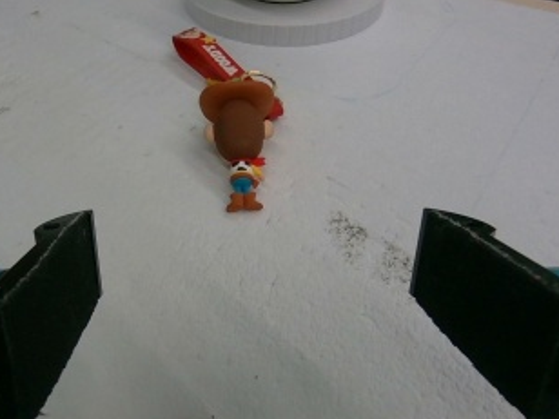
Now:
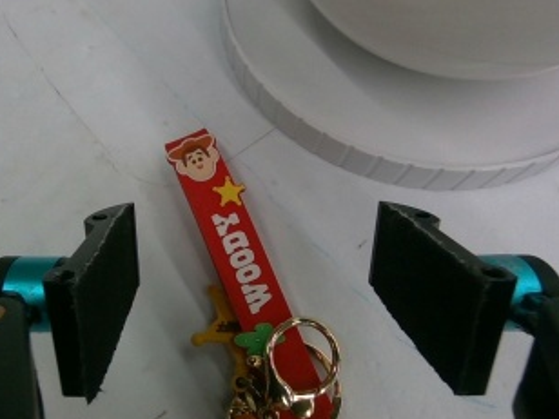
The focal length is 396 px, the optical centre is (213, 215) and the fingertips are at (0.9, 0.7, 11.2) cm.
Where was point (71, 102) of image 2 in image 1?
[114, 43]
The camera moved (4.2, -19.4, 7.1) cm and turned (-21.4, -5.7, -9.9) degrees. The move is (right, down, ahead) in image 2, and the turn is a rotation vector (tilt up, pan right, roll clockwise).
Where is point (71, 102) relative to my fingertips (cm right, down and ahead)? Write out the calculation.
In image 1: (114, 43)
Lens distortion: small
Corrected for the turn = (114, 43) rotated by (21.4, 5.7, 9.9) degrees = (187, -190)
Parallax in y = -190 - 102 = -292 px
Pixels from centre = -190 - 215 = -405 px
Depth = (focal length * move down - pixels from centre * move ahead) / parallax = (396 * (-19.4) - (-405) * 7.1) / (-292) = (-7682.4 - (-2875.5)) / (-292) = -4806.9 / (-292) = 16.5 cm
Right of the camera = (x - centre x) * depth / focal length = (71 - 213) * 16.5 / 396 = -5.9 cm
Down from the camera = (y - centre y) * depth / focal length = (102 - 215) * 16.5 / 396 = -4.7 cm
Offset = (right, down, depth) - fingertips = (-5.9, -4.7, 16.5) - (0.9, 0.7, 11.2) = (-6.8, -5.4, 5.3) cm
Is that point where the fingertips would close? no
